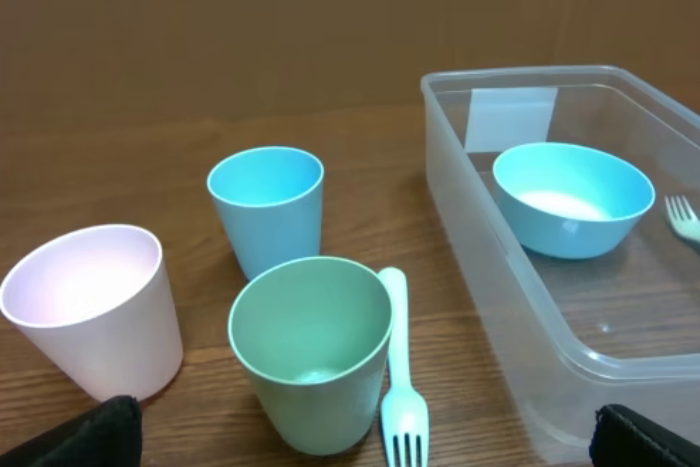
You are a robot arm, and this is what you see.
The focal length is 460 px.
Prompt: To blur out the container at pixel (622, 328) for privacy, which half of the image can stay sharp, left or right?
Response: Left

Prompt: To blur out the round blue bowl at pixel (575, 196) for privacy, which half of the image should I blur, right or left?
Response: Right

